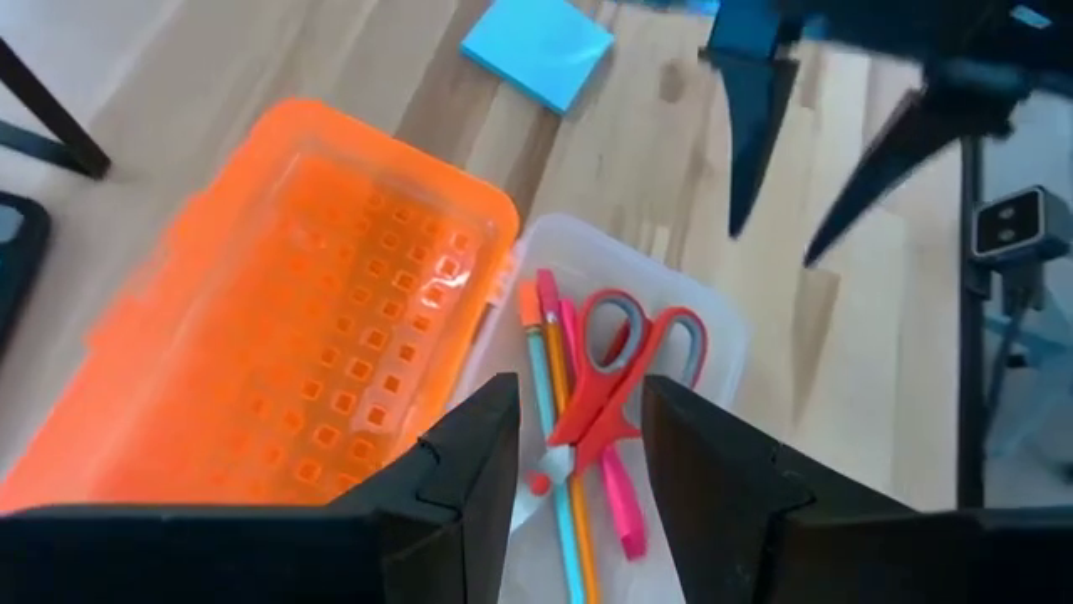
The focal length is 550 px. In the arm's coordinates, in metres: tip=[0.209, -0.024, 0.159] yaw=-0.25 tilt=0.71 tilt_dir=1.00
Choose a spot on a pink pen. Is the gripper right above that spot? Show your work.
Pink pen: pixel (627, 517)
Where the gripper would land: (470, 452)
Gap right in the picture ~ 0.080 m
Gap up in the picture ~ -0.032 m
Picture right, in the arm's axes = (cos(yaw), sin(yaw)) = (cos(-0.25), sin(-0.25)) = (0.969, -0.247)
Picture up, in the arm's axes = (-sin(yaw), cos(yaw)) = (0.247, 0.969)
Move = gap right * picture right + gap up * picture up = 0.080 * (0.969, -0.247) + (-0.032) * (0.247, 0.969) = (0.070, -0.051) m
New position = tip + move = (0.209, -0.024) + (0.070, -0.051) = (0.279, -0.075) m
Length of the move = sqrt(0.070**2 + (-0.051)**2) = 0.087 m
Lined up (within 0.02 m)? 0.087 >= 0.02, so no
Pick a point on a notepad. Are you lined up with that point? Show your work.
Notepad: pixel (533, 41)
Where the gripper would land: (470, 452)
Gap right in the picture ~ 0.031 m
Gap up in the picture ~ 0.260 m
Picture right, in the arm's axes = (cos(yaw), sin(yaw)) = (cos(-0.25), sin(-0.25)) = (0.969, -0.247)
Picture up, in the arm's axes = (-sin(yaw), cos(yaw)) = (0.247, 0.969)
Move = gap right * picture right + gap up * picture up = 0.031 * (0.969, -0.247) + 0.260 * (0.247, 0.969) = (0.094, 0.244) m
New position = tip + move = (0.209, -0.024) + (0.094, 0.244) = (0.303, 0.220) m
Length of the move = sqrt(0.094**2 + 0.244**2) = 0.261 m
Lined up (within 0.02 m)? 0.261 >= 0.02, so no
